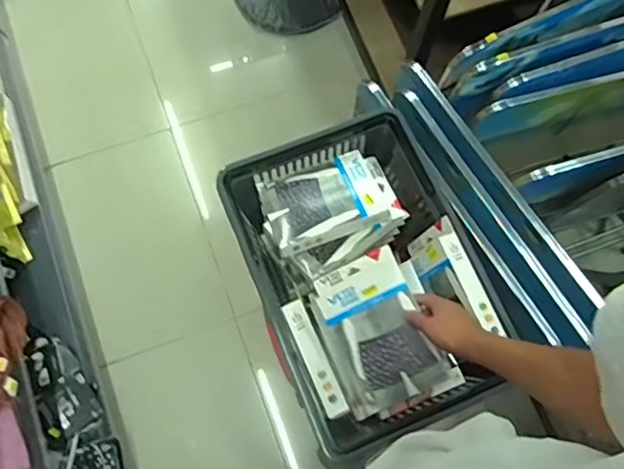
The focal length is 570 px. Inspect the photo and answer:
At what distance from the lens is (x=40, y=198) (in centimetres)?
158.5

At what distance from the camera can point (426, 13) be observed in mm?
1315

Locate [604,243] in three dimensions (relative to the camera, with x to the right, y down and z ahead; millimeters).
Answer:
(858, 26, 1676)

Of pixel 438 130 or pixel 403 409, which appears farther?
pixel 438 130

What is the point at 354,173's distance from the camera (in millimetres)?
961

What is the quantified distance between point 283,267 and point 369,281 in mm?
230

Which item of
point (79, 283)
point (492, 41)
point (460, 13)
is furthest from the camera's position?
point (79, 283)

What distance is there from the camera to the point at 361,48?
1.827 metres

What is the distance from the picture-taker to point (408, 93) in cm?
104.9

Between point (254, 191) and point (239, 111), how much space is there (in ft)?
2.937

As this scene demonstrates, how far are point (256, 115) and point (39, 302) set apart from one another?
0.849 metres

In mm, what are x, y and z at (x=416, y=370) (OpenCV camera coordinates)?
(148, 193, 809)

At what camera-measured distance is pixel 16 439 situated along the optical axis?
1.014 meters

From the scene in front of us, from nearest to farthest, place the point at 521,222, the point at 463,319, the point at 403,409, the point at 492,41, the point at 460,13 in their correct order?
the point at 463,319, the point at 403,409, the point at 521,222, the point at 492,41, the point at 460,13

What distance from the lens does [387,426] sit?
32.86 inches

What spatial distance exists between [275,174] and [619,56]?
0.776m

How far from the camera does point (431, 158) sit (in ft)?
3.370

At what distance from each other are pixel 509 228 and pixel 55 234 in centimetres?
120.0

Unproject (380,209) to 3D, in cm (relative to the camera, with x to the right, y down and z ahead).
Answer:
(11.1, -4.0, 92.5)

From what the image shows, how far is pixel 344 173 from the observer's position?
3.152 feet

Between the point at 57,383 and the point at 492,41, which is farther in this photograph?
the point at 57,383

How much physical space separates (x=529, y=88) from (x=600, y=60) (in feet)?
0.571

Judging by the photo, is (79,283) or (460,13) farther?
(79,283)
